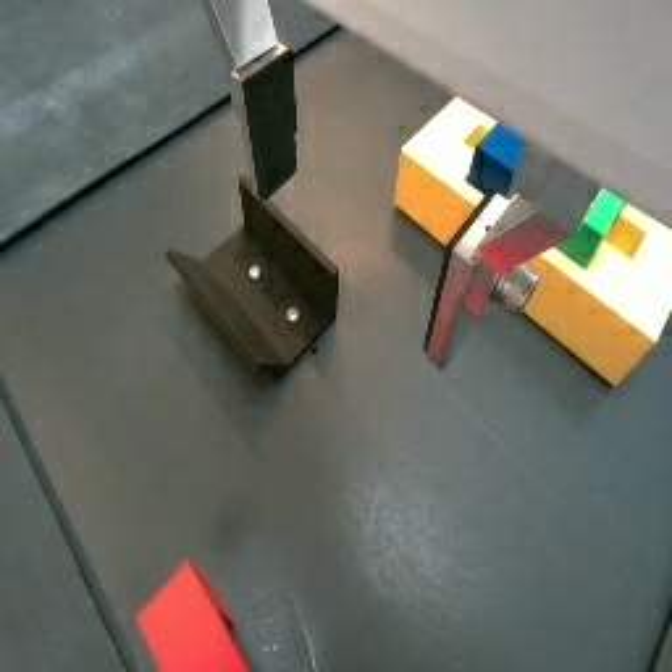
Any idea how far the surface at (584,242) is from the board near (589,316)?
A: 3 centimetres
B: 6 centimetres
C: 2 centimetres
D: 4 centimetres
D
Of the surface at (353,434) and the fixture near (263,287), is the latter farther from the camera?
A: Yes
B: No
A
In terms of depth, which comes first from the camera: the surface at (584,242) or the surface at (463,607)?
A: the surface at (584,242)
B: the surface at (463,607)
B
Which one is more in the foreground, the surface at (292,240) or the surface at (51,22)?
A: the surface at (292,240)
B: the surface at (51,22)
A
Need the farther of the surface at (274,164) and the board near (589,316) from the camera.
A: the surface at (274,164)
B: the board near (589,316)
B
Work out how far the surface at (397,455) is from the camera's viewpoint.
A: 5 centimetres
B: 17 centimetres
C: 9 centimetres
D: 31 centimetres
D
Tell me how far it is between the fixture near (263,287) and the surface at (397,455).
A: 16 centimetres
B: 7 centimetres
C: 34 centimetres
A
